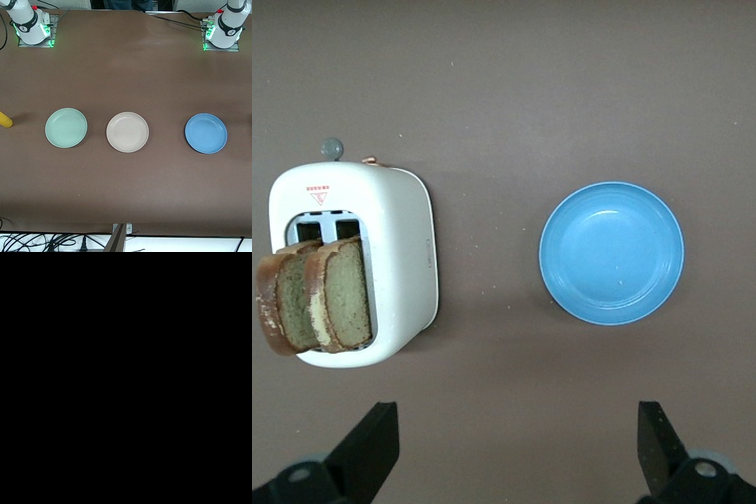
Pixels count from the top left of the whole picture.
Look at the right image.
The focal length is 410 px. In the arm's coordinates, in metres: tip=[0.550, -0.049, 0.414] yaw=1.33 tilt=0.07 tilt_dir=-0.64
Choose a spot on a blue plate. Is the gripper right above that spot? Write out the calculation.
Blue plate: at (611, 252)
Where the gripper would land: (546, 257)
Offset right in the picture ≈ 0.092 m
Offset up in the picture ≈ 0.004 m
Picture right, in the arm's axes = (cos(yaw), sin(yaw)) = (cos(1.33), sin(1.33)) = (0.238, 0.971)
Picture up, in the arm's axes = (-sin(yaw), cos(yaw)) = (-0.971, 0.238)
Move = offset right × picture right + offset up × picture up = 0.092 × (0.238, 0.971) + 0.004 × (-0.971, 0.238) = (0.018, 0.090) m
Target = tip + move = (0.550, -0.049) + (0.018, 0.090) = (0.568, 0.041) m
Distance to move = √(0.018² + 0.090²) = 0.092 m
Lined up (within 0.02 m)? 0.092 ≥ 0.02, so no
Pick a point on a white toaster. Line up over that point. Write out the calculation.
White toaster: at (400, 263)
Where the gripper would land: (546, 257)
Offset right in the picture ≈ -0.158 m
Offset up in the picture ≈ 0.015 m
Picture right, in the arm's axes = (cos(yaw), sin(yaw)) = (cos(1.33), sin(1.33)) = (0.238, 0.971)
Picture up, in the arm's axes = (-sin(yaw), cos(yaw)) = (-0.971, 0.238)
Move = offset right × picture right + offset up × picture up = -0.158 × (0.238, 0.971) + 0.015 × (-0.971, 0.238) = (-0.052, -0.150) m
Target = tip + move = (0.550, -0.049) + (-0.052, -0.150) = (0.498, -0.199) m
Distance to move = √((-0.052)² + (-0.150)²) = 0.159 m
Lined up before moving (within 0.02 m)? 0.159 ≥ 0.02, so no
